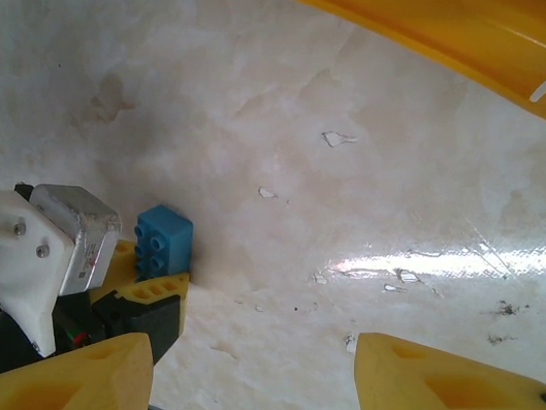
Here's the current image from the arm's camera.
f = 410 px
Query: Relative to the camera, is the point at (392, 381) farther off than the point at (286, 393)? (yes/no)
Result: no
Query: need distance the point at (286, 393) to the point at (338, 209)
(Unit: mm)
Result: 148
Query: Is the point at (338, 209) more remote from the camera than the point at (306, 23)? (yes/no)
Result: yes
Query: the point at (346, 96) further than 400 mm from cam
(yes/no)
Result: no
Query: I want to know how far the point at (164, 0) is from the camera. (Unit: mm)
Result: 208
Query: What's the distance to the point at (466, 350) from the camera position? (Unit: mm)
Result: 190
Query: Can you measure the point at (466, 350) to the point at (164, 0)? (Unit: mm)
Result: 227
